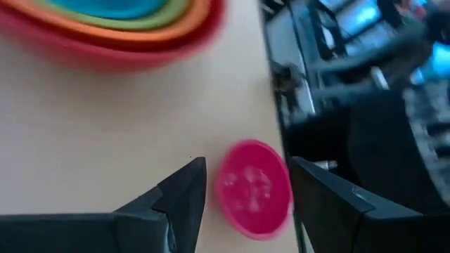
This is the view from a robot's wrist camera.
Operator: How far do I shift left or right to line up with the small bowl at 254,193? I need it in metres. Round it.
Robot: 0.03 to the right
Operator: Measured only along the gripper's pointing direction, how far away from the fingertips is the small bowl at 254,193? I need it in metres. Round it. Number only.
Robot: 0.16
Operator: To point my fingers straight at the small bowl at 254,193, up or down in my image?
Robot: down
